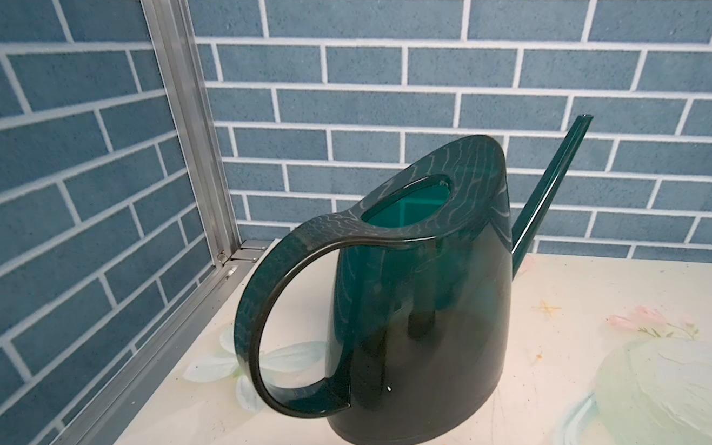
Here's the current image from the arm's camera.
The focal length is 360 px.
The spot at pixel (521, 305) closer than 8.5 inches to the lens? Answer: no
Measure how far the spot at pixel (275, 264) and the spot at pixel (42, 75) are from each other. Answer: around 10.7 inches
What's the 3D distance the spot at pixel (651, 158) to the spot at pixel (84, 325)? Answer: around 23.7 inches
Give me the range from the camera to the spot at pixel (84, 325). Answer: around 13.3 inches
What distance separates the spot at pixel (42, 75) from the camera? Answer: around 12.7 inches
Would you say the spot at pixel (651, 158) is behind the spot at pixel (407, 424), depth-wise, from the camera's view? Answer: yes
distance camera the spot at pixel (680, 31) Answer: around 14.0 inches
